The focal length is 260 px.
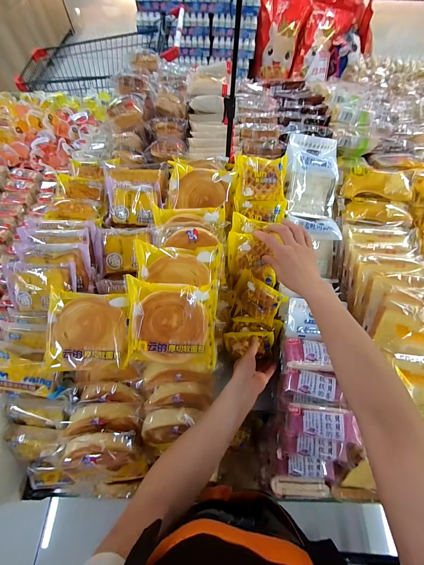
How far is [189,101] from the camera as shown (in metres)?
0.697

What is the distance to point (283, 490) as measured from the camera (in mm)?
506

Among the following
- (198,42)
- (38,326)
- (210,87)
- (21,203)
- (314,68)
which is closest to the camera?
(38,326)

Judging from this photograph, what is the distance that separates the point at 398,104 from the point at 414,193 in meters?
0.375

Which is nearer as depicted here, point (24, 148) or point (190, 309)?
point (190, 309)

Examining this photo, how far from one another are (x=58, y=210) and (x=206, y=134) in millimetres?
426

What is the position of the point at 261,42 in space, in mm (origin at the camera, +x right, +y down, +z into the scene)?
(373, -1809, 1925)

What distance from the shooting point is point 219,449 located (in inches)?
15.13

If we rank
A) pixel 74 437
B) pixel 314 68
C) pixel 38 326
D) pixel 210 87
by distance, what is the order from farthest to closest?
pixel 314 68 → pixel 210 87 → pixel 38 326 → pixel 74 437

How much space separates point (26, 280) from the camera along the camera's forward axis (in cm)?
47.3

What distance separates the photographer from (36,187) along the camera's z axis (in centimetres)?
64.7

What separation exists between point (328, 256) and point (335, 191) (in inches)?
6.04

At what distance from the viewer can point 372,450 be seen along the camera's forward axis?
0.926 feet

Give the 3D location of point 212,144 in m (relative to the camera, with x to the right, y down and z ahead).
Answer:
(0.002, -0.365, 0.677)

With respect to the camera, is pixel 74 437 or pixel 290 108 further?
pixel 290 108

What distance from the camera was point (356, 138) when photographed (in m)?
0.625

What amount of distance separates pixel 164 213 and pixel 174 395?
0.351 metres

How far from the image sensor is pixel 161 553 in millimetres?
224

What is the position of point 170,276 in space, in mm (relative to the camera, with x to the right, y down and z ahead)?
(-79, -12, 487)

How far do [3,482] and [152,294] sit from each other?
0.433 meters

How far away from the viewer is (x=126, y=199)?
0.569 m

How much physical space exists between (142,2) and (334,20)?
138.3 cm

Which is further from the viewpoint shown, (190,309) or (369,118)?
(369,118)
